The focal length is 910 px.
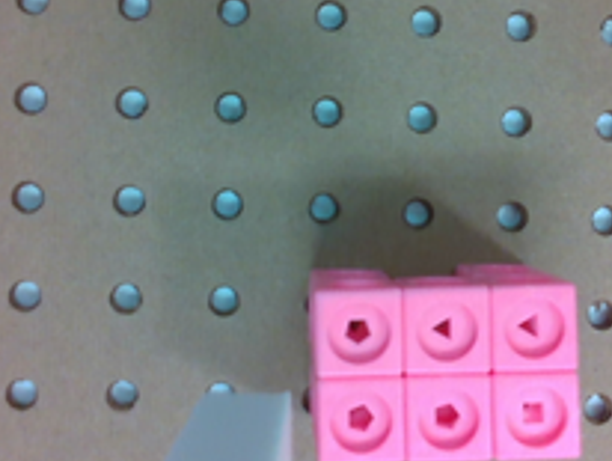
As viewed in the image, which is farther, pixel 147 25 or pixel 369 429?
pixel 147 25

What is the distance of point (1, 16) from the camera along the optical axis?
23.4cm

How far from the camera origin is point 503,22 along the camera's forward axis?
23.8cm

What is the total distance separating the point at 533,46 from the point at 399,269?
2.72 inches

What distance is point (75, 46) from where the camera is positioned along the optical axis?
23.5 centimetres

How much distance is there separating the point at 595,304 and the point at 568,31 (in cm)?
7.4

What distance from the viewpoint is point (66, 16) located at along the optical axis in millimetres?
234

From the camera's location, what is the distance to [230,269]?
9.45 inches

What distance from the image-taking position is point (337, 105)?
23.9cm

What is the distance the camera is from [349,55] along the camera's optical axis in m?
0.237

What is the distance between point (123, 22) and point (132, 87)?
0.055 feet

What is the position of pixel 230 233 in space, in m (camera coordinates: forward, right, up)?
(0.239, -0.020, -0.001)

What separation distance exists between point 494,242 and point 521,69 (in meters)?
0.046

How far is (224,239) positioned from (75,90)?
54 millimetres

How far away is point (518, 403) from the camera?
20.6cm

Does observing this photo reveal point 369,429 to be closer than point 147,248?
Yes

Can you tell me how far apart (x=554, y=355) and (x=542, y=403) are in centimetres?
1.2

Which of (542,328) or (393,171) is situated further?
(393,171)

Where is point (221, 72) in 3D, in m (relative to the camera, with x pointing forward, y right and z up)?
(0.236, -0.022, 0.041)

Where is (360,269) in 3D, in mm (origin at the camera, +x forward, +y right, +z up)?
(241, 15, -10)

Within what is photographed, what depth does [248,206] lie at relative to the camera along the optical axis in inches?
9.41
